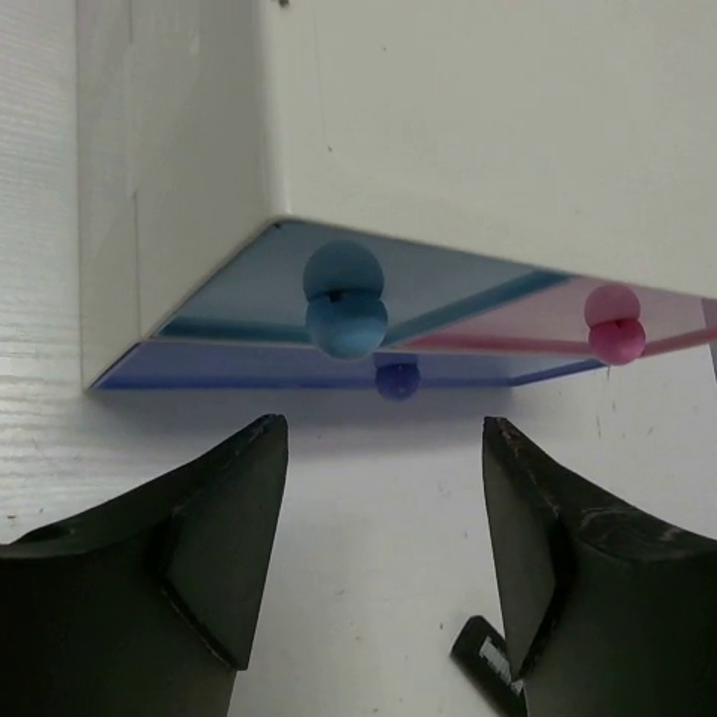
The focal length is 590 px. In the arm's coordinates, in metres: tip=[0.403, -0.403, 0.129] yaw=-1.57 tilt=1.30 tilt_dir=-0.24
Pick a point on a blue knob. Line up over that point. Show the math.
Blue knob: pixel (395, 380)
Going straight down, the gripper lands at: (211, 474)
Offset right in the picture ≈ 0.055 m
Offset up in the picture ≈ 0.039 m
Picture right, in the arm's axes = (cos(yaw), sin(yaw)) = (cos(-1.57), sin(-1.57)) = (0.001, -1.000)
Picture up, in the arm's axes = (-sin(yaw), cos(yaw)) = (1.000, 0.001)
Move = offset right × picture right + offset up × picture up = 0.055 × (0.001, -1.000) + 0.039 × (1.000, 0.001) = (0.039, -0.055) m
New position = tip + move = (0.403, -0.403) + (0.039, -0.055) = (0.442, -0.458) m
Length of the move = √(0.039² + (-0.055)²) = 0.067 m
Lined up before moving (within 0.02 m)? 0.067 ≥ 0.02, so no
